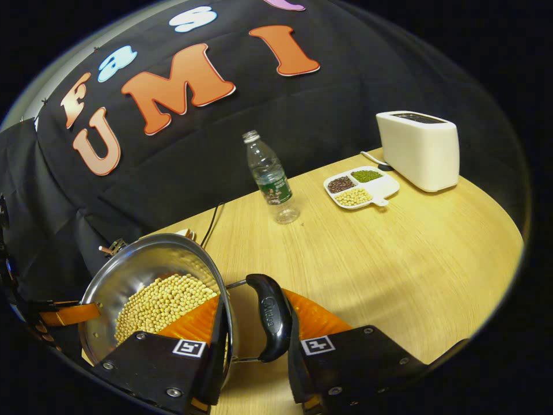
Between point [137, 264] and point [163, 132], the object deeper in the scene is point [163, 132].
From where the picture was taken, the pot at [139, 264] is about 21 centimeters away.
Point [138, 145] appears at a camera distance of 51 centimeters.
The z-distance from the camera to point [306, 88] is 50 centimeters.
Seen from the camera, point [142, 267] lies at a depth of 21 centimeters.
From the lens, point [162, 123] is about 49 centimeters away.
